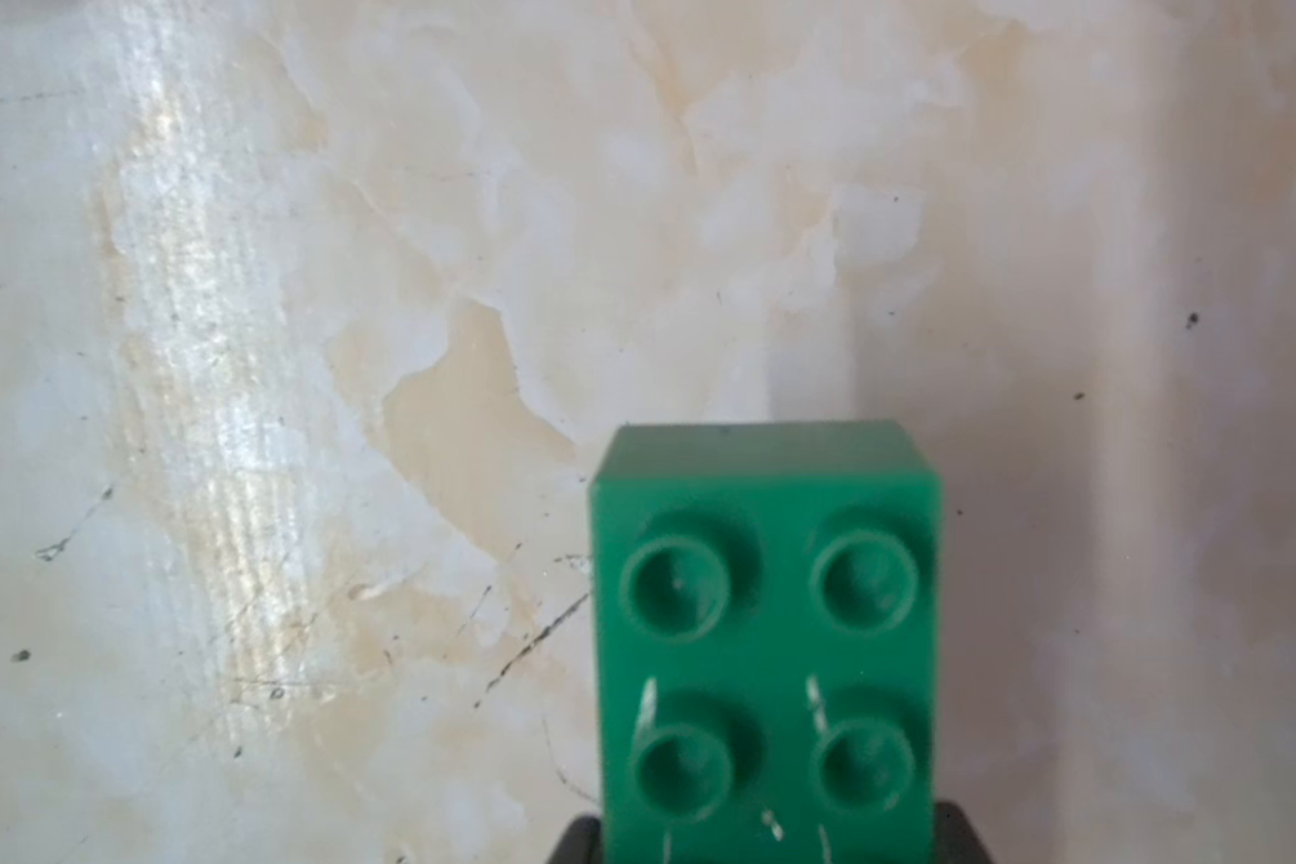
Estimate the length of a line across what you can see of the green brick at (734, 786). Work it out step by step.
True span ≈ 3.1 cm
Opposite edges: (603, 789), (929, 782)
Span in the image = √((929 - 603)² + (789 - 782)²) = 326 px
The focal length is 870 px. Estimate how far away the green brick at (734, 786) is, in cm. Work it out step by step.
Distance = focal length · true span / span in the image = 870 · 3.1 / 326 = 8.3 cm
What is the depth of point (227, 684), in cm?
15.5
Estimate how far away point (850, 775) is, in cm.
8.4
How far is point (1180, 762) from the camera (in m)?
0.183
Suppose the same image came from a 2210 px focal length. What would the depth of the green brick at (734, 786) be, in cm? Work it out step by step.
Distance = focal length · true span / span in the image = 2210 · 3.1 / 326 = 21.0 cm
